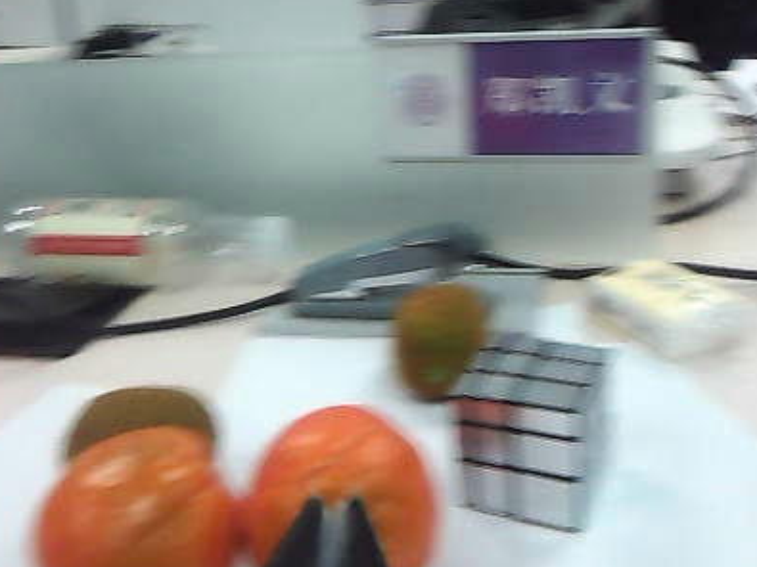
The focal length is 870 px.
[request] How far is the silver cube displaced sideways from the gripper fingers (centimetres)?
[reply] right: 5.7 cm
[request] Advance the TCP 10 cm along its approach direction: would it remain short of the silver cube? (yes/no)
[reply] yes
